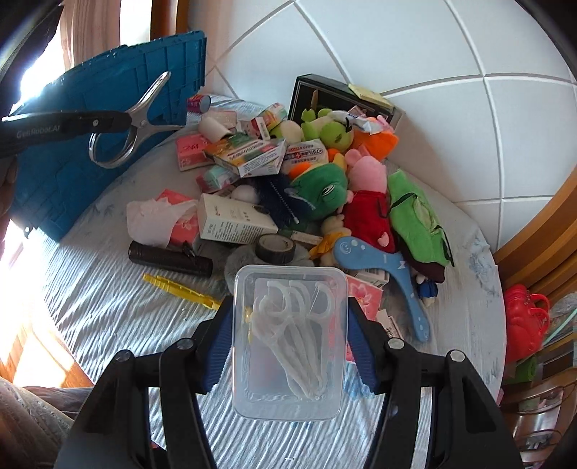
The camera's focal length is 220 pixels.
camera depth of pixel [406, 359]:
0.064 metres
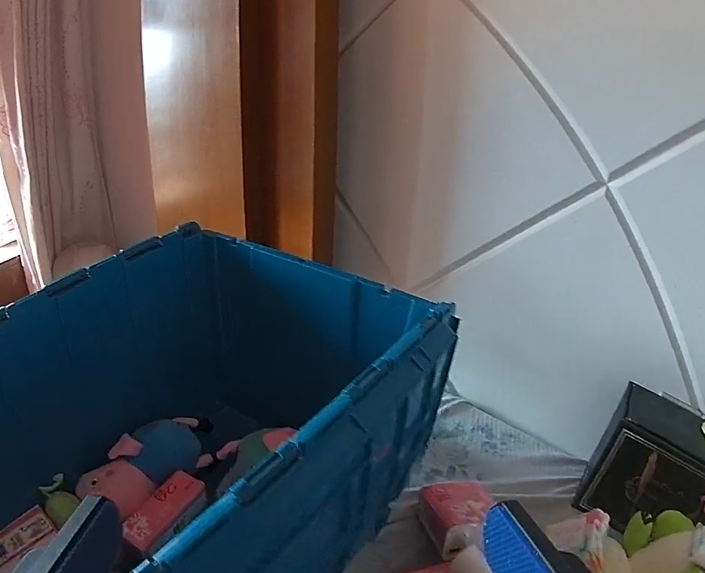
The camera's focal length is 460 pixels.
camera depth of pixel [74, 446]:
0.510 metres
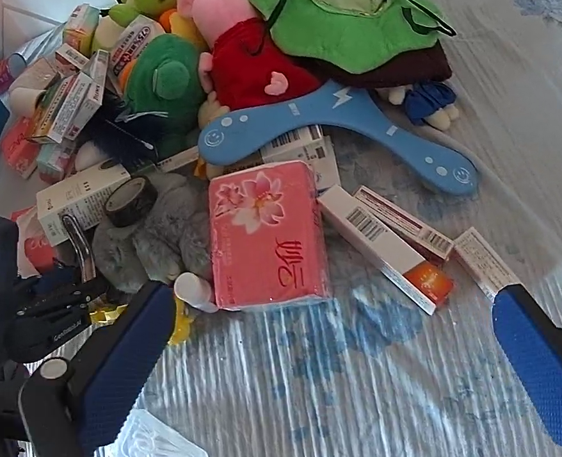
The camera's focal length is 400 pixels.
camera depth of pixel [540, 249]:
0.298 metres
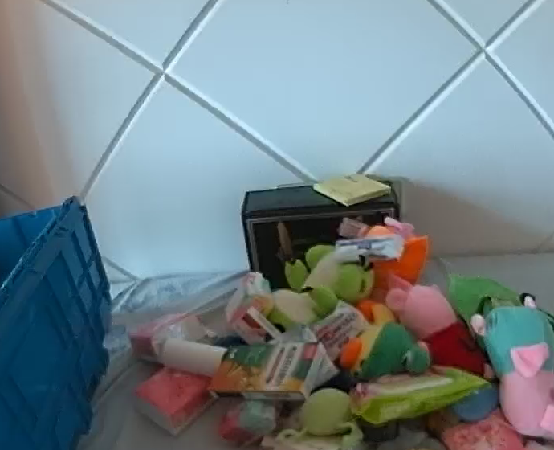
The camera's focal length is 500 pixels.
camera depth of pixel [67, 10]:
0.842 metres
